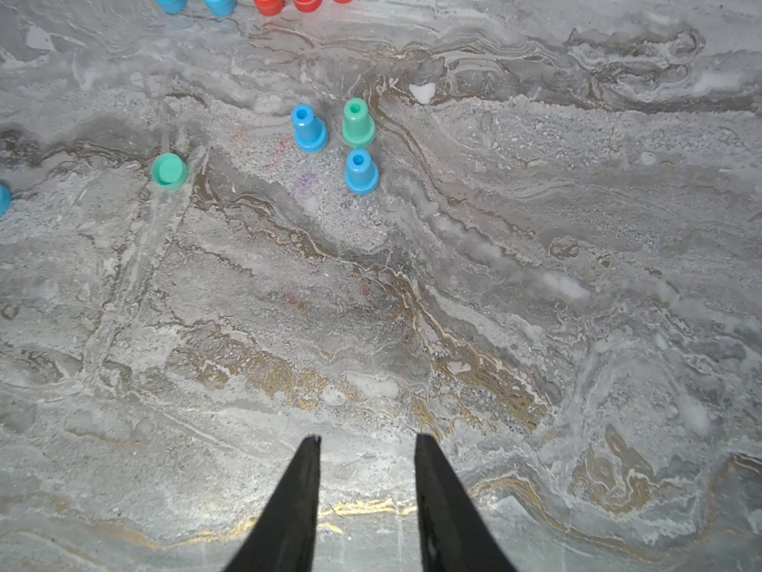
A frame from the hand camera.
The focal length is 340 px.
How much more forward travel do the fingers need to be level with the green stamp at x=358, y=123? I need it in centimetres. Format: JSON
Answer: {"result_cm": 20}
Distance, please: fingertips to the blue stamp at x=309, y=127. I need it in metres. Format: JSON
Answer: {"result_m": 0.22}
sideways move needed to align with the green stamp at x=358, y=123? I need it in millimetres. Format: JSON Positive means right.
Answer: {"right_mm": -12}
